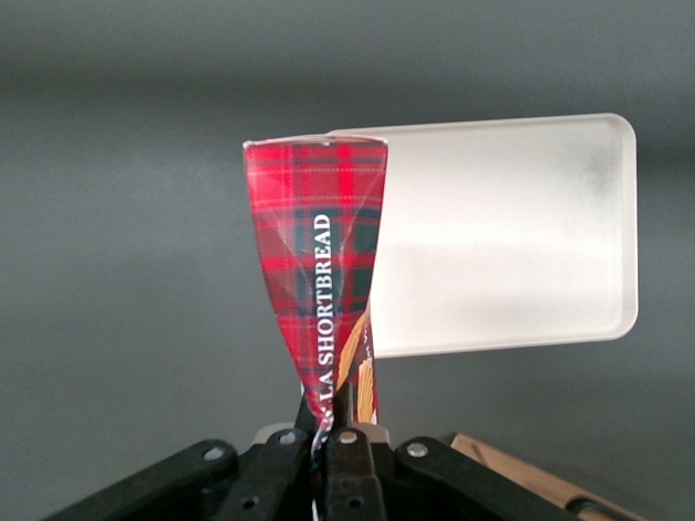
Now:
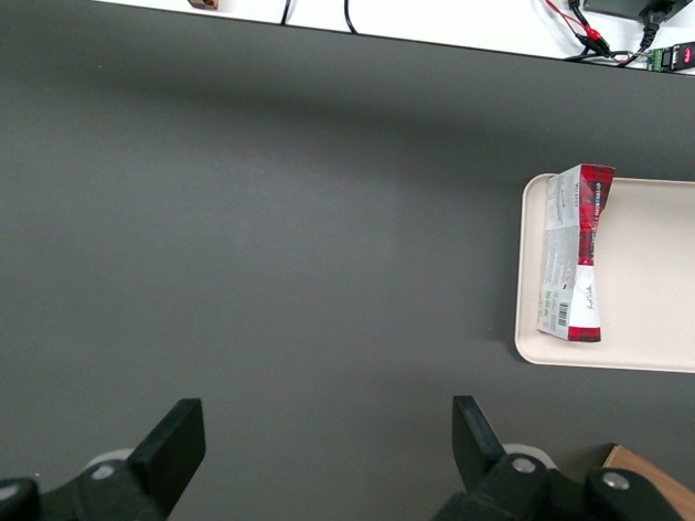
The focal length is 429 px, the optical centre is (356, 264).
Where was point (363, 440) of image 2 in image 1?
hidden
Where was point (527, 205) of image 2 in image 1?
hidden
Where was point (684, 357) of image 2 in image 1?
[524, 327]
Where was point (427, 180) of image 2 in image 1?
[196, 157]
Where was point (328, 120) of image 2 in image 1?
[61, 97]
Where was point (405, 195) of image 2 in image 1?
[172, 179]
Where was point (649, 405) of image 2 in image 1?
[490, 386]
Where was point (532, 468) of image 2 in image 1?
on the gripper
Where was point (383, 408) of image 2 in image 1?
[188, 429]
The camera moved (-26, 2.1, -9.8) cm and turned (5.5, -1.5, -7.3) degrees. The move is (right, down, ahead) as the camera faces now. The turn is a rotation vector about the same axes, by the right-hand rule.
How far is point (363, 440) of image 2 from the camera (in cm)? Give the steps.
In image 1: hidden, so can't triangulate
Depth ≈ 60.9 cm
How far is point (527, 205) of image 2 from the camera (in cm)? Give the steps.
In image 1: hidden, so can't triangulate
Depth ≈ 60.5 cm
